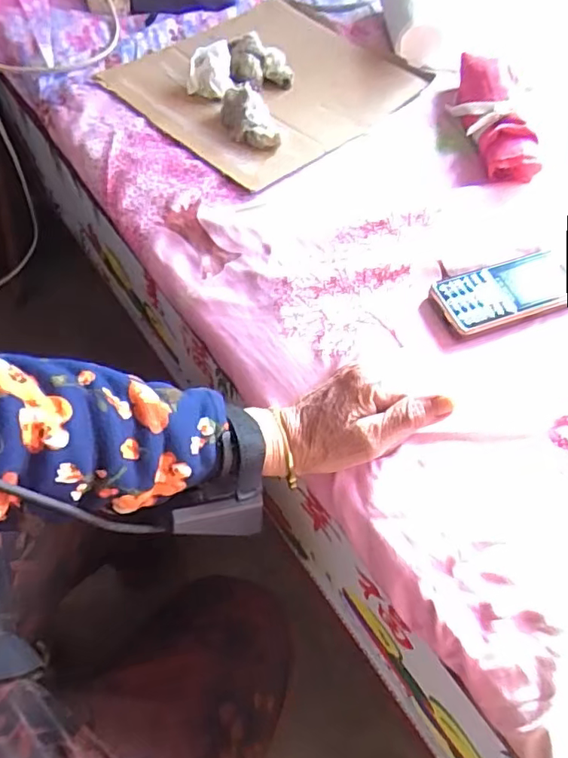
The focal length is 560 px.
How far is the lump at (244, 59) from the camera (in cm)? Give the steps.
Endpoints: (253, 32), (254, 87)
Physical span ~ 6.2 cm
Span in pixels = sqrt((254 - 253)**2 + (87 - 32)**2) = 55 px
Depth = focal length * physical span / span in pixels = 560 * 6.2 / 55 = 63.1 cm
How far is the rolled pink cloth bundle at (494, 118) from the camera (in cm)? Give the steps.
Endpoints: (465, 52), (516, 183)
Physical span ~ 15.0 cm
Span in pixels = sqrt((516 - 465)**2 + (183 - 52)**2) = 141 px
Depth = focal length * physical span / span in pixels = 560 * 15.0 / 141 = 59.6 cm
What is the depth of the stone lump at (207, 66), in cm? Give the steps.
Endpoints: (219, 40), (219, 101)
Physical span ~ 6.6 cm
Span in pixels = 101 - 40 = 61 px
Depth = focal length * physical span / span in pixels = 560 * 6.6 / 61 = 60.6 cm
